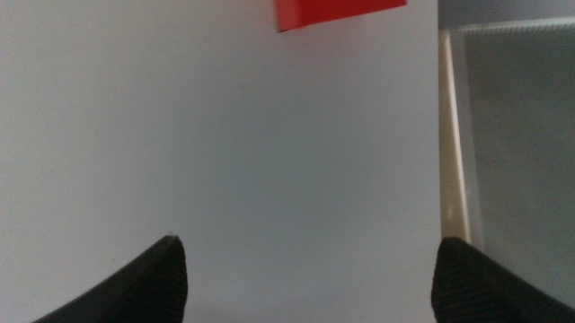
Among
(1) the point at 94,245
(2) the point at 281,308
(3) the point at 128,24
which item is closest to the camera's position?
(3) the point at 128,24

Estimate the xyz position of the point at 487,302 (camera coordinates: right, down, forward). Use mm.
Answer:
(45, 31, 90)

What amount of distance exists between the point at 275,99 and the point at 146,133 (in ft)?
0.25

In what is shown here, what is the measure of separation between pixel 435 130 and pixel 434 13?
7.4cm

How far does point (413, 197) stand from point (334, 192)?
59 millimetres

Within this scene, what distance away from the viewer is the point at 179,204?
0.787 feet

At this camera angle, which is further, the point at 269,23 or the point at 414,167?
the point at 414,167

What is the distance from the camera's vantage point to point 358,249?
279mm

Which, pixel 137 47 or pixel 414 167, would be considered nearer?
pixel 137 47

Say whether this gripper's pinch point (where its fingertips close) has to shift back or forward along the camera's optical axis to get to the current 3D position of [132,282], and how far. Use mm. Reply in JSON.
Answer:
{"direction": "back", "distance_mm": 30}

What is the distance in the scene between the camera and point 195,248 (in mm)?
249

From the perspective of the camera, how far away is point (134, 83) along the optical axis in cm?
21.8

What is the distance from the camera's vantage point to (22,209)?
8.64 inches

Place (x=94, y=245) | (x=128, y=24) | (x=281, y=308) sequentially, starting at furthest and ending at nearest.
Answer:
1. (x=281, y=308)
2. (x=94, y=245)
3. (x=128, y=24)

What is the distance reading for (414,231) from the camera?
28.6cm

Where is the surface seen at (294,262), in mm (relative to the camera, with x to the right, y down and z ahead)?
(8, 65, 269)

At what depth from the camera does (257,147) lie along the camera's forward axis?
0.802 feet

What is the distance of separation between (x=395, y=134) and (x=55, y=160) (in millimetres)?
203

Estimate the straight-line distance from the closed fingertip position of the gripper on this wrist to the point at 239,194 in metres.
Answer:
0.13

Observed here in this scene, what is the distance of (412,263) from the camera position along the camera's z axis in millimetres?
291

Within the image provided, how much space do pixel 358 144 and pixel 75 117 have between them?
0.17 m

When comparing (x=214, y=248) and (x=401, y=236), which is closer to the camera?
(x=214, y=248)

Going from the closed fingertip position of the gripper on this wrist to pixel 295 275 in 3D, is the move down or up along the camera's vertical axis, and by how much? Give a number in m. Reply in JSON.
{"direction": "down", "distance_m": 0.043}

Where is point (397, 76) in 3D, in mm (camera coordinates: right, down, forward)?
(74, -55, 258)

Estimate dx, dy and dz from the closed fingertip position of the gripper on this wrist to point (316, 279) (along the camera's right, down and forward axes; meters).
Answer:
(0.017, 0.047, 0.157)

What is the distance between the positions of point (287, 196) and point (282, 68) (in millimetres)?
79

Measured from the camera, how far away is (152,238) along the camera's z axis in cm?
24.0
